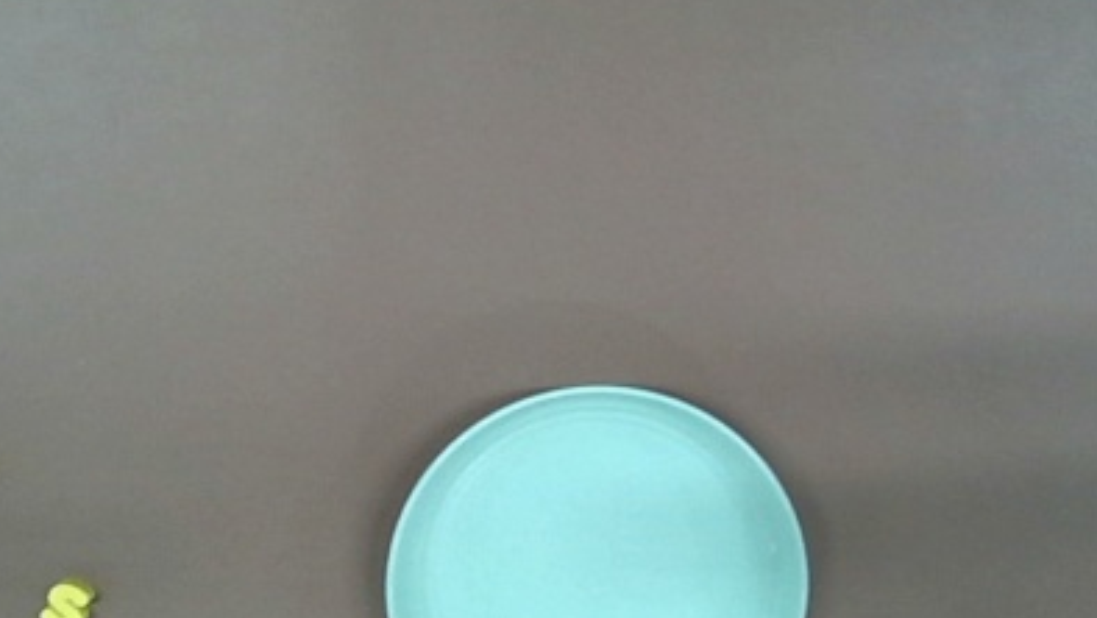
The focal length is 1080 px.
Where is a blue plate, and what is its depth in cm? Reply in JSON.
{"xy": [600, 555], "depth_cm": 52.7}
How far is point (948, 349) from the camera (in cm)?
52.0
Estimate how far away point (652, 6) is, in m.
0.50
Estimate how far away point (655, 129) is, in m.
0.50
